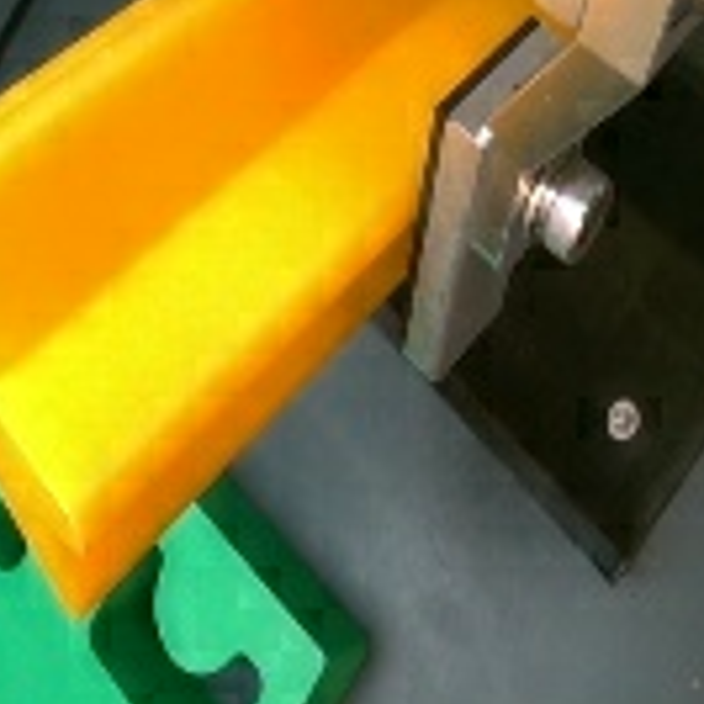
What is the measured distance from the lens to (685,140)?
27.0 centimetres

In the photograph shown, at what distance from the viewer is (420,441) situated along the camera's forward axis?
31.2 cm

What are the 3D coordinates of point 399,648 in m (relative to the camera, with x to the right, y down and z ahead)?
(0.017, 0.081, 0.305)

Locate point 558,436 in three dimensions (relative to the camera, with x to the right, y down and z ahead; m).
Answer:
(0.069, 0.022, 0.289)

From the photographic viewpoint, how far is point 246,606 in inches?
10.69

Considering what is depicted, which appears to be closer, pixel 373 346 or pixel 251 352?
pixel 251 352

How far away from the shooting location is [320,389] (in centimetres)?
32.5

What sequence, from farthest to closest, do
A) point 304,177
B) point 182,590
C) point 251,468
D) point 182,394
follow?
point 251,468 > point 182,590 > point 304,177 > point 182,394

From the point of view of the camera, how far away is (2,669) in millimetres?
298

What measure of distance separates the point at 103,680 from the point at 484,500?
14.3 cm

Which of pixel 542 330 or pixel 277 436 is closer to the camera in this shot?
pixel 542 330

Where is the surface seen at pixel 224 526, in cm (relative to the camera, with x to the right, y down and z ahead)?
(-4.5, 4.6, 28.7)

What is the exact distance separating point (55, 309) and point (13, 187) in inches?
0.56

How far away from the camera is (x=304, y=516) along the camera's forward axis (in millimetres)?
322

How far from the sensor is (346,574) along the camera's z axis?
0.31 m

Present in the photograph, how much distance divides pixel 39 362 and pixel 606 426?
0.705 ft

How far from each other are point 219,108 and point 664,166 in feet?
0.62

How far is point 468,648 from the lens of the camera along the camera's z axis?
0.975ft

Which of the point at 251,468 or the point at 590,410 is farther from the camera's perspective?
the point at 251,468

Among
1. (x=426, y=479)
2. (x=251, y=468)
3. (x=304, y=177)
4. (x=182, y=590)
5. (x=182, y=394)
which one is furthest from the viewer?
(x=251, y=468)

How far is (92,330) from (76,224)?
1.2 centimetres

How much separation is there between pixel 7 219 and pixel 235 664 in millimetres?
234

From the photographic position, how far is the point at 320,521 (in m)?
0.32
